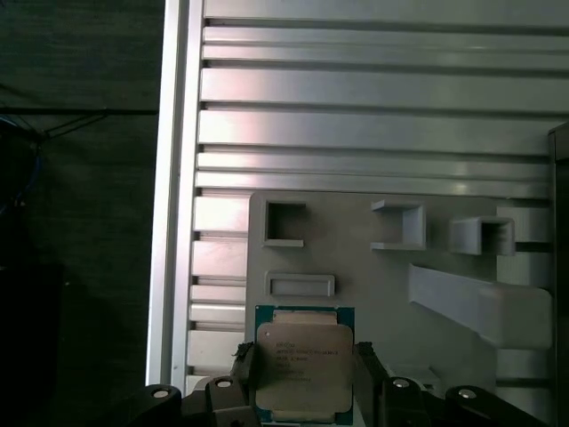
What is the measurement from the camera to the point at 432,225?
1.012ft

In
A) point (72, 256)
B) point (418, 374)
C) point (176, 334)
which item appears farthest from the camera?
point (72, 256)

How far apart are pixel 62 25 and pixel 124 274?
905mm

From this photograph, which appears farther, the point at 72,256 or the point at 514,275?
the point at 72,256

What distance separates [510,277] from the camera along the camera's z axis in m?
0.310

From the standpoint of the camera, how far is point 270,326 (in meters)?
0.154

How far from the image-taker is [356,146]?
1.047ft

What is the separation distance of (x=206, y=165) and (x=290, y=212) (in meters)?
0.087

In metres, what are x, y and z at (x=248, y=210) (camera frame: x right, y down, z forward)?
(-0.030, -0.006, 0.314)

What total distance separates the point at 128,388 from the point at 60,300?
1.195ft

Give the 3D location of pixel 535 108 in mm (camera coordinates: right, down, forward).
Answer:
(230, -98, 317)

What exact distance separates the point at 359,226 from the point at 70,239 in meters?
1.156

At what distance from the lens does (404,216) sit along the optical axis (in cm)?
30.4

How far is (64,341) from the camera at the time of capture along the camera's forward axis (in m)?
1.141

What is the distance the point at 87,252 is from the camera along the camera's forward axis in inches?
45.74

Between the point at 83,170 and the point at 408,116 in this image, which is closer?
the point at 408,116

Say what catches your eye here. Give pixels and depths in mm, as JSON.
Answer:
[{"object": "cpu", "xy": [306, 361], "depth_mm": 153}, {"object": "grey holder", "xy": [356, 262], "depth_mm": 307}]

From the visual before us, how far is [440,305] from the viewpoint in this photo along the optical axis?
0.811 feet
